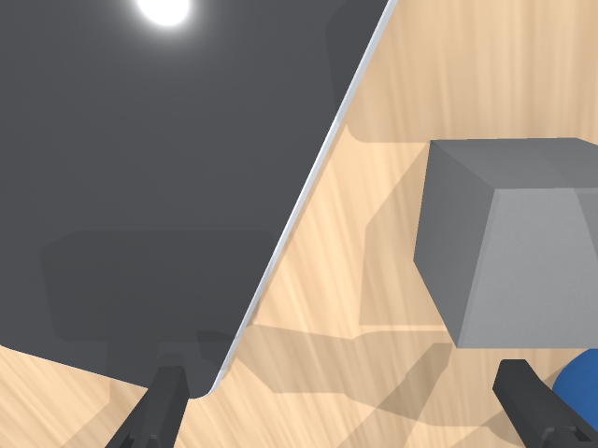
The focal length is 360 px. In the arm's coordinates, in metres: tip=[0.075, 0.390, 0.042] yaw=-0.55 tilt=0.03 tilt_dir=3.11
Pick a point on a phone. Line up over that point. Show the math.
Phone: pixel (161, 169)
Where the gripper would land: (335, 320)
Error right in the picture ≈ -0.044 m
Error up in the picture ≈ 0.055 m
Picture right, in the arm's axes = (cos(yaw), sin(yaw)) = (cos(-0.55), sin(-0.55)) = (0.853, -0.523)
Picture up, in the arm's axes = (-sin(yaw), cos(yaw)) = (0.523, 0.853)
Move = error right × picture right + error up × picture up = -0.044 × (0.853, -0.523) + 0.055 × (0.523, 0.853) = (-0.009, 0.070) m
Goal = tip + move = (0.075, 0.390) + (-0.009, 0.070) = (0.066, 0.460) m
Length of the move = √((-0.009)² + 0.070²) = 0.071 m
Lined up already (within 0.02 m)? 0.071 ≥ 0.02, so no
